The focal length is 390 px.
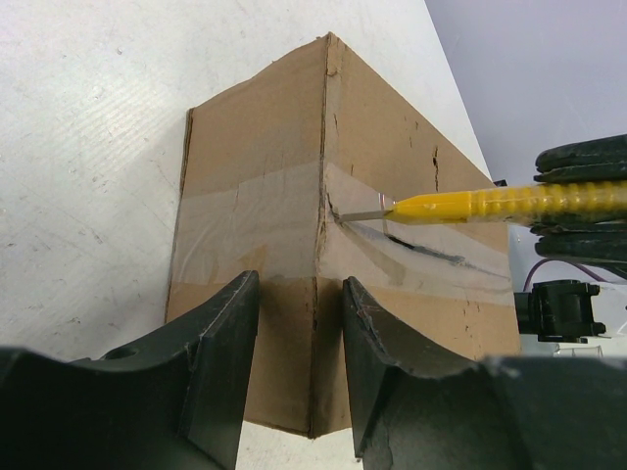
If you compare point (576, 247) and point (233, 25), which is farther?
point (233, 25)

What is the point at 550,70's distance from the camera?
611 millimetres

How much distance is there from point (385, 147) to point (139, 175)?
125 millimetres

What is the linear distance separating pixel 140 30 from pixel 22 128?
0.086 metres

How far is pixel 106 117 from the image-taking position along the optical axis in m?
0.186

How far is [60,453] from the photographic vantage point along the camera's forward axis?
40mm

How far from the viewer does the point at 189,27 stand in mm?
230

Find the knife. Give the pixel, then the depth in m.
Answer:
[490, 203], 0.122 m

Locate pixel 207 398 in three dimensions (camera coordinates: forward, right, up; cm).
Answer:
(8.0, -2.2, -3.3)

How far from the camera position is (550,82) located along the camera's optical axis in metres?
0.622

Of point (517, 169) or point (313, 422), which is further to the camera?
point (517, 169)

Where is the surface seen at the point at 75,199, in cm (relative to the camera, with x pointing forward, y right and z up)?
(17.1, -10.5, 1.8)

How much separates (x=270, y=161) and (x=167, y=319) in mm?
97

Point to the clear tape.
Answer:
(265, 230)

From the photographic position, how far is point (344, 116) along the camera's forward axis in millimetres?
167

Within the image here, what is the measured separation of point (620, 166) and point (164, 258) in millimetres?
190

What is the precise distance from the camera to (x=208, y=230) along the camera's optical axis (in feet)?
0.618

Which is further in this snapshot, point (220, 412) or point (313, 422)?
point (313, 422)

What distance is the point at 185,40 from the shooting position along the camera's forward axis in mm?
227
